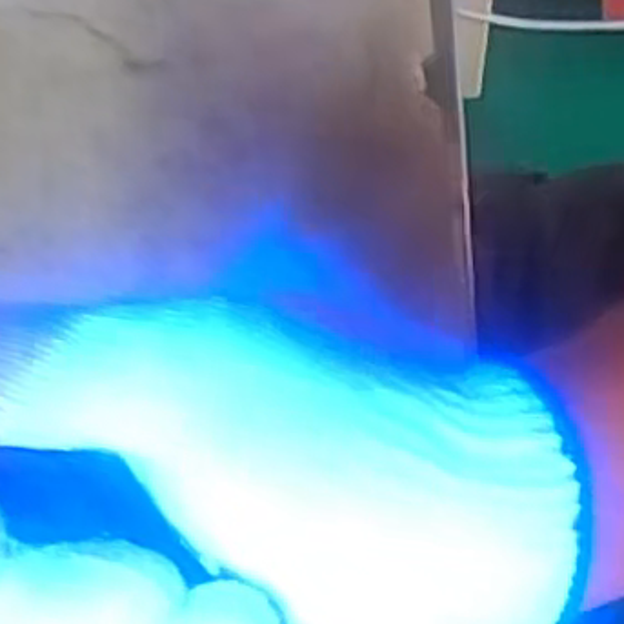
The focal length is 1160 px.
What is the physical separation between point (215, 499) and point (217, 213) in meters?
0.17

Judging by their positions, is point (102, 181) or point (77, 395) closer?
point (77, 395)

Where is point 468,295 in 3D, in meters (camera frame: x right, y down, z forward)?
(0.052, -0.005, 0.378)

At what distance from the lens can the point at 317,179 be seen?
0.39 m

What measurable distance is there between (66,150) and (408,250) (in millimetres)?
120

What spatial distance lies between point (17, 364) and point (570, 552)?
4.88 inches

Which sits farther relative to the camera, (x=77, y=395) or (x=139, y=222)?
(x=139, y=222)

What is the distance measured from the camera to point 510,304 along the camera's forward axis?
1.691ft

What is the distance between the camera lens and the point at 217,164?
1.279 ft

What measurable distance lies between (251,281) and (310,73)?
0.246ft

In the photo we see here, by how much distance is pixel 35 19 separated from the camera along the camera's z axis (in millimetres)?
401

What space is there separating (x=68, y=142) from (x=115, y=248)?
1.61 inches

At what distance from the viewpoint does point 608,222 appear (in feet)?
1.77

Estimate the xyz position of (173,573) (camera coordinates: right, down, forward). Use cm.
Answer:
(-2.7, 5.2, 23.5)

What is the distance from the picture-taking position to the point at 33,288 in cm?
38.7

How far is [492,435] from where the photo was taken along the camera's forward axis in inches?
9.78

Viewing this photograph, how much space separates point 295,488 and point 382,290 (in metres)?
0.15

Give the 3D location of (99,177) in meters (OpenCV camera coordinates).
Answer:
(-0.071, -0.045, 0.391)

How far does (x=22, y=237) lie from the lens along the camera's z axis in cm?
39.1

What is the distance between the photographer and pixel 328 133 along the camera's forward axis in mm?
389
